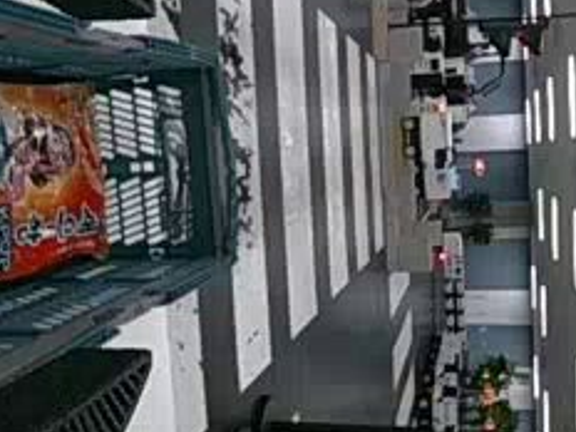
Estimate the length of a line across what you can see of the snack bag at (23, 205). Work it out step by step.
True size ≈ 15.2 cm
Edge pixels: (13, 84), (30, 274)
Size in the image = √((30 - 13)² + (274 - 84)²) = 191 px
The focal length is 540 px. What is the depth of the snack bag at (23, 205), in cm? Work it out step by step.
Distance from the camera = focal length · true size / size in the image = 540 · 15.2 / 191 = 43.0 cm
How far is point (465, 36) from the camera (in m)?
10.065
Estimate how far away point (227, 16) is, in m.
2.579
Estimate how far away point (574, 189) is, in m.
8.488
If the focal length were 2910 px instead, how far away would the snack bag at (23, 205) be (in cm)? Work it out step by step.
Distance from the camera = focal length · true size / size in the image = 2910 · 15.2 / 191 = 231.6 cm
